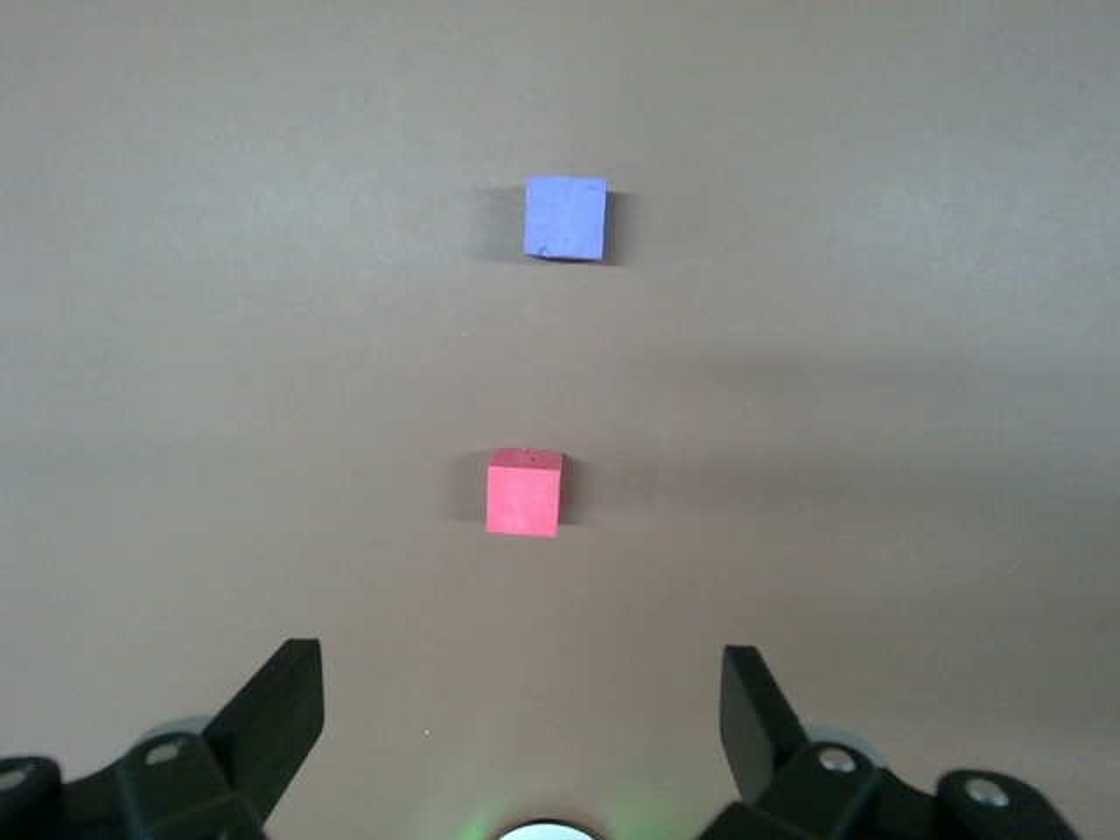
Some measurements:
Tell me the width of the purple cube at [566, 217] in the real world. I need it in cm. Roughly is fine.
6 cm
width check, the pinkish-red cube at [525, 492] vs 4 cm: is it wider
Yes
